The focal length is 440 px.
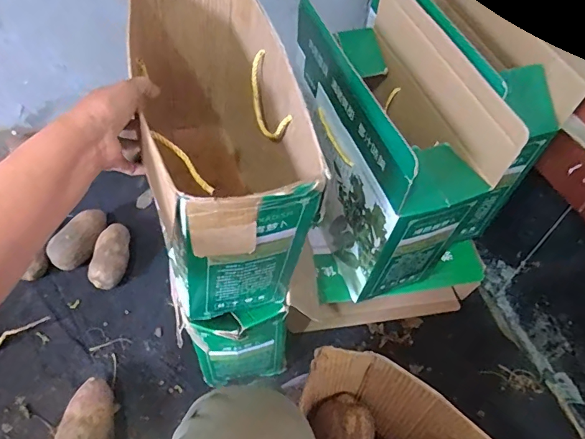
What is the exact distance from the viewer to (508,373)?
789mm

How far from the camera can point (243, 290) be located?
0.535m

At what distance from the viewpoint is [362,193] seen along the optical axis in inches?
24.34

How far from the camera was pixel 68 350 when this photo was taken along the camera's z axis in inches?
30.44

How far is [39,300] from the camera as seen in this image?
2.688 feet

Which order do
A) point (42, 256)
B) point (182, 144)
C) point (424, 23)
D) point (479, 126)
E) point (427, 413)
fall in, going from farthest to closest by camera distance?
1. point (42, 256)
2. point (182, 144)
3. point (424, 23)
4. point (479, 126)
5. point (427, 413)

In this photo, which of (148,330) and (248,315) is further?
(148,330)

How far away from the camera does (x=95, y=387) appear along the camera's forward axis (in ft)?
2.250

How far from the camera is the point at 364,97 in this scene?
0.537 meters

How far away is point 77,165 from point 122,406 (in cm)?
54.5

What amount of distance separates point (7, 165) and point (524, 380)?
32.53 inches

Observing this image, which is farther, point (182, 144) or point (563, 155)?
point (182, 144)

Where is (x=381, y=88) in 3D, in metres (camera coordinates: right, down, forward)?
(0.142, -0.211, 0.729)

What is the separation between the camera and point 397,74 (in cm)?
70.1

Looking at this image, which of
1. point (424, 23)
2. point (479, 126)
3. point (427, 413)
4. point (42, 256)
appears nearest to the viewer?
point (427, 413)

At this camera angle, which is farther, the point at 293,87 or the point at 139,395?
the point at 139,395

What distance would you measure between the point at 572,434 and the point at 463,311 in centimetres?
24.5

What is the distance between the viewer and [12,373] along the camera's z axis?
2.431ft

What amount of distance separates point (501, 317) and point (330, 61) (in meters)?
0.586

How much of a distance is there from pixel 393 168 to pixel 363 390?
0.850ft

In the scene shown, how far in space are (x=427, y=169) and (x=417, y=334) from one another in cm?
38.6

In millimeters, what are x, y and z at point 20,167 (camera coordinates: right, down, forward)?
(-203, -39, 314)

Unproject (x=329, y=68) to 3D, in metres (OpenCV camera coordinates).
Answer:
(0.049, -0.204, 0.605)
